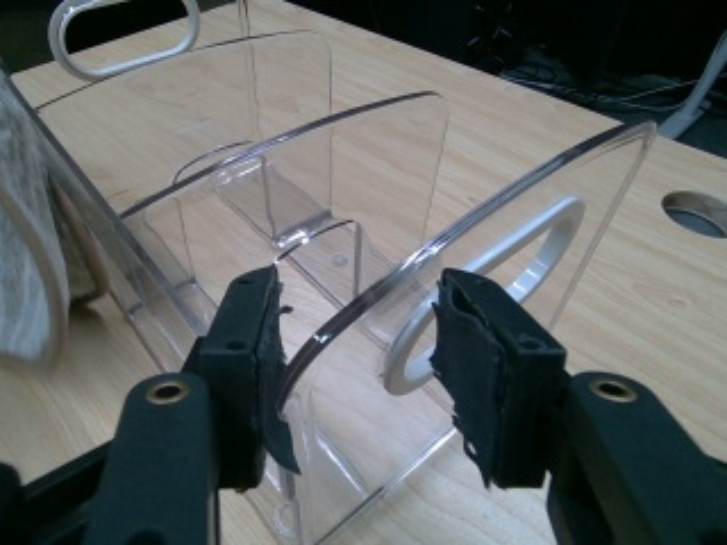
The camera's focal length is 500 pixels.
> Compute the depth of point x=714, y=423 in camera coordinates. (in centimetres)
about 24.9 centimetres
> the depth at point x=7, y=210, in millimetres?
about 169 millimetres
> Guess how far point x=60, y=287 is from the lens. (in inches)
about 7.2 inches
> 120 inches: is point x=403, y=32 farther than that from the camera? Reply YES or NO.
NO
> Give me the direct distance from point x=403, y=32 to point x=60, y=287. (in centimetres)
about 163.2 centimetres
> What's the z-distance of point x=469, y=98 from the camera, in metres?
about 0.459 metres
